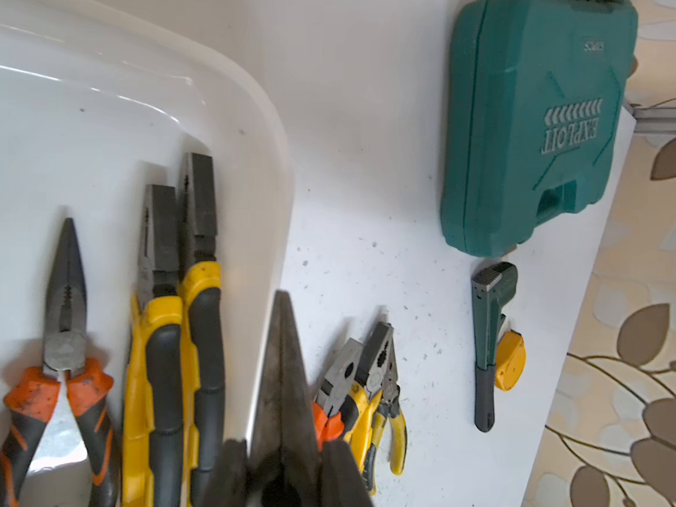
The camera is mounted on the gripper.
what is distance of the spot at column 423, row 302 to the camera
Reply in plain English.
Roughly 0.388 m.
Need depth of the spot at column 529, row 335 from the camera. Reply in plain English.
I'd estimate 0.596 m.
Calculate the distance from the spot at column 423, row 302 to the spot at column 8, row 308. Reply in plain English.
0.325 m
